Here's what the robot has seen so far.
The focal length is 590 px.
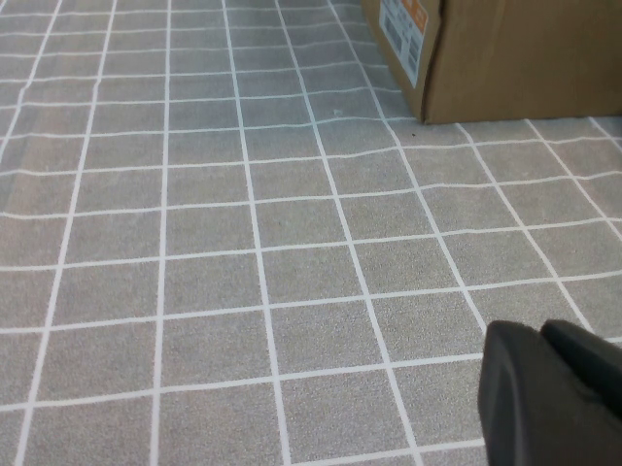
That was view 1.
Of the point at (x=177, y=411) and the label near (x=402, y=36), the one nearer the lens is the point at (x=177, y=411).
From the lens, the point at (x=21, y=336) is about 26 cm away.
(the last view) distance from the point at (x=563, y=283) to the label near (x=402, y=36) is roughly 22 cm
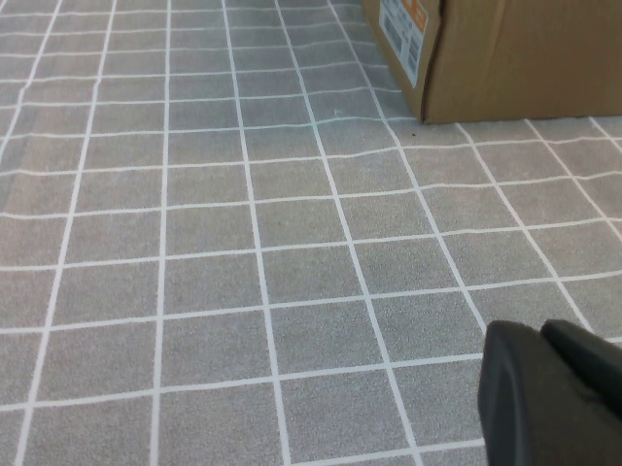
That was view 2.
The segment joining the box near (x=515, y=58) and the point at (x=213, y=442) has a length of 29 cm.
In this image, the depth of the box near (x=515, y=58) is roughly 37 cm.
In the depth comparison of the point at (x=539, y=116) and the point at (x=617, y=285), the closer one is the point at (x=617, y=285).
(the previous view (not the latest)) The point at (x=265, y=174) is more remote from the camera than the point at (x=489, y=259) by 5 cm.
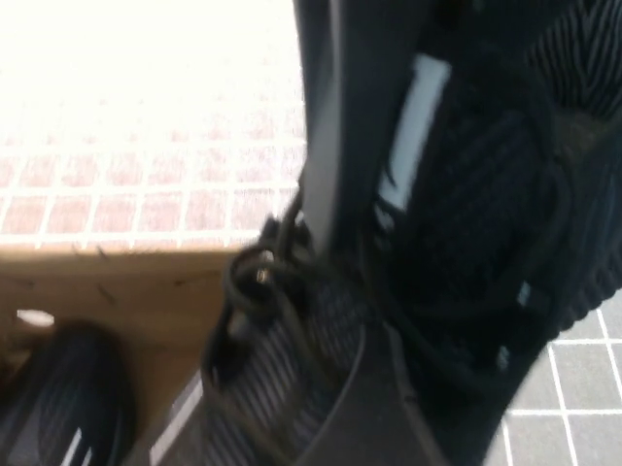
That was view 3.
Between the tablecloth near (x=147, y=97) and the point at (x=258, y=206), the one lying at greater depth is the tablecloth near (x=147, y=97).
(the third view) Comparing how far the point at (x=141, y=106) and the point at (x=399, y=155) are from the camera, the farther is the point at (x=141, y=106).
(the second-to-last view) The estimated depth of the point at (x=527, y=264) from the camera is 30 cm.
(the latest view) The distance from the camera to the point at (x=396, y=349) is 10 cm.
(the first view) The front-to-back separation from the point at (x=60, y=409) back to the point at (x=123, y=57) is 22 cm.
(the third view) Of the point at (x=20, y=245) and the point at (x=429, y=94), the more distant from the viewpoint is the point at (x=20, y=245).
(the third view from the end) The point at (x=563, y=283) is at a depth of 29 cm.
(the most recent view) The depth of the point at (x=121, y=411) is 38 cm.
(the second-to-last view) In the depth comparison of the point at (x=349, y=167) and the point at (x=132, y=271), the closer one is the point at (x=132, y=271).
